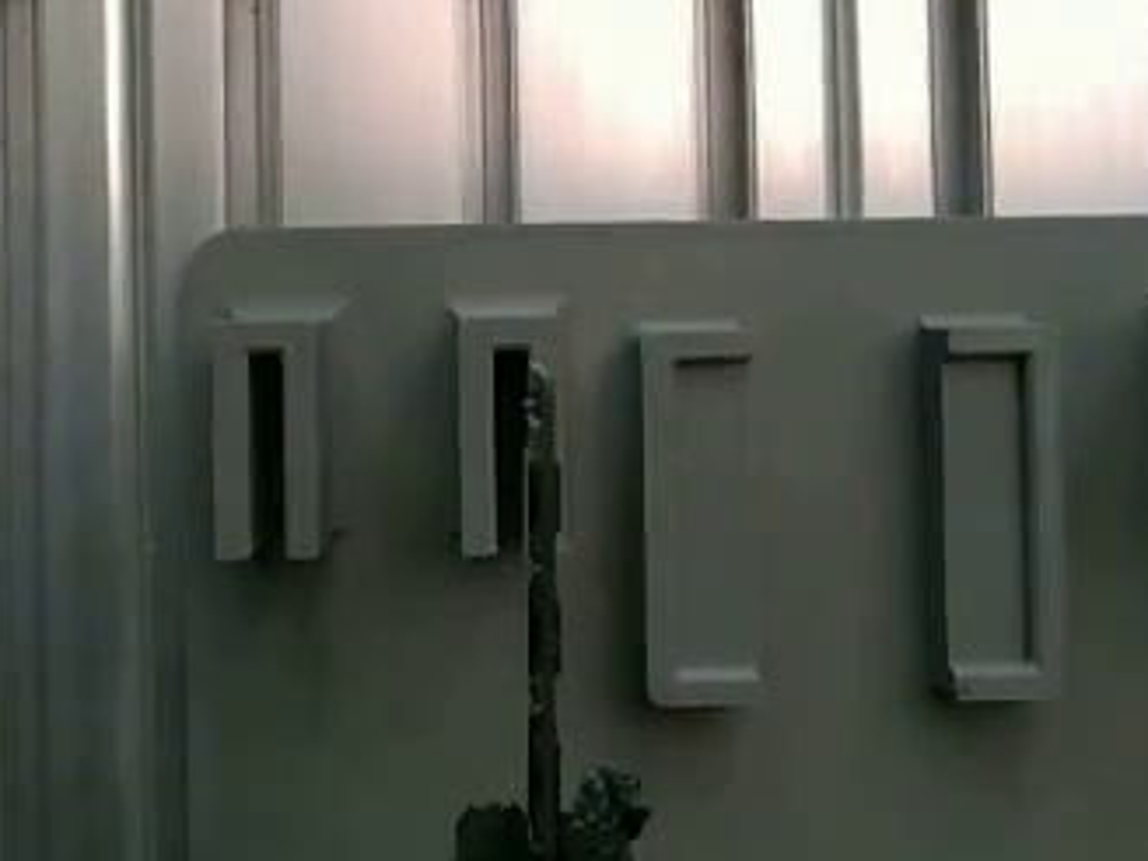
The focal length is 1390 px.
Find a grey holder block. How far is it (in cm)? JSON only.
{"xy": [985, 365], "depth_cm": 21.6}
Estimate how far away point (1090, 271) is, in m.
0.225
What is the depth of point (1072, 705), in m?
0.224
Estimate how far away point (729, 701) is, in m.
0.213
